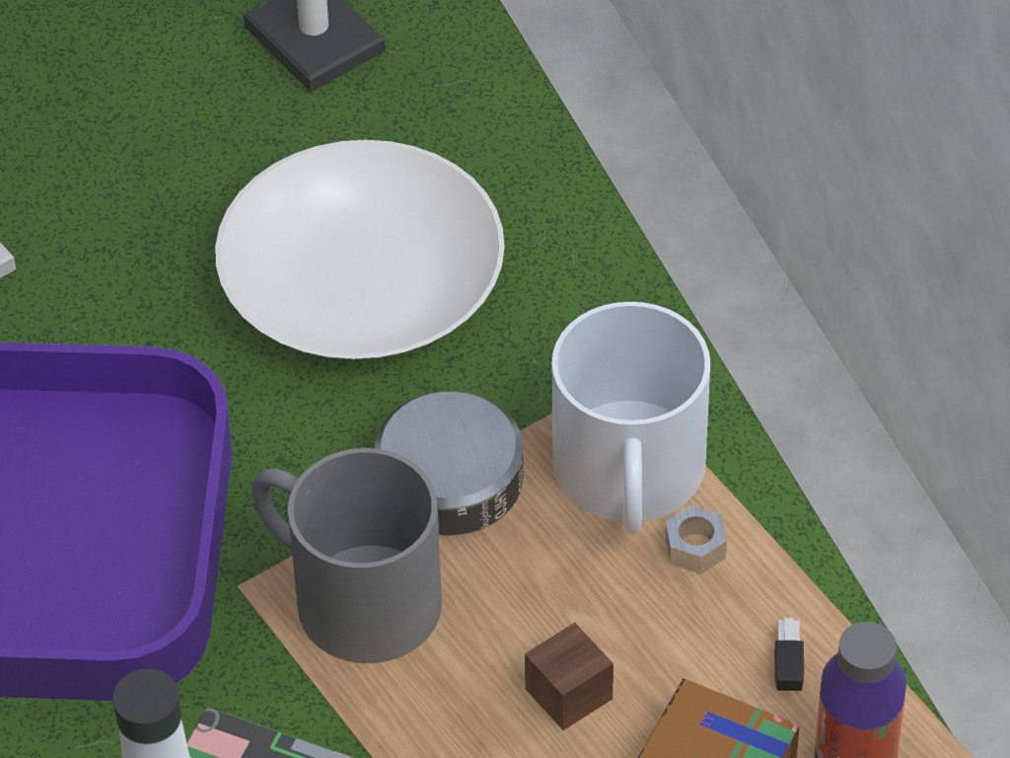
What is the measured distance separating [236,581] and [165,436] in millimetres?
112

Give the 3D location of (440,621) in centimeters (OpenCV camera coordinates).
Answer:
(-3.6, 13.6, 207.2)

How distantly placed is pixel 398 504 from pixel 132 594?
161 mm

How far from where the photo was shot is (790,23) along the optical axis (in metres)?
2.895

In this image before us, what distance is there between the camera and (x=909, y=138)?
2739 mm

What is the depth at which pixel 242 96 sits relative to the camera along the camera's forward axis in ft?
7.647

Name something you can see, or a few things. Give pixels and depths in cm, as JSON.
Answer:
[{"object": "plug", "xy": [789, 656], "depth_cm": 204.0}, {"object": "can", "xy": [460, 455], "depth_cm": 210.2}]

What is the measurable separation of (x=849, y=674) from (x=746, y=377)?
1.120m

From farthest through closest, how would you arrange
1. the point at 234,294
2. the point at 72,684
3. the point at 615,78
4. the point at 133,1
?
the point at 615,78 → the point at 133,1 → the point at 234,294 → the point at 72,684

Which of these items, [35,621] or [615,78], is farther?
[615,78]

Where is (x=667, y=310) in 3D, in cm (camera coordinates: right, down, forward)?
(9.2, -3.9, 209.5)

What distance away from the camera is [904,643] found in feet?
9.399

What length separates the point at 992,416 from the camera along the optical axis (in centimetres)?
276.5

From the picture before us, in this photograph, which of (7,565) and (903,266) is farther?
(903,266)

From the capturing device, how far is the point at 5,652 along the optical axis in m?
2.017

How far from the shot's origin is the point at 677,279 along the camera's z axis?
3.101m

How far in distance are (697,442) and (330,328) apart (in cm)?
25.1

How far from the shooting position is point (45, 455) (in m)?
2.149
